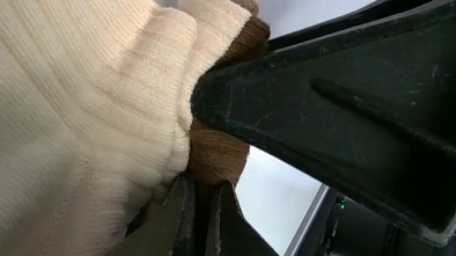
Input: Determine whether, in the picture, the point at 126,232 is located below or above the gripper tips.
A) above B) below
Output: B) below
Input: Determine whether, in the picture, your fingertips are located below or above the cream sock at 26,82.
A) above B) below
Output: B) below
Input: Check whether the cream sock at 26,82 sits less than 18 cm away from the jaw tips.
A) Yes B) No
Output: A) Yes
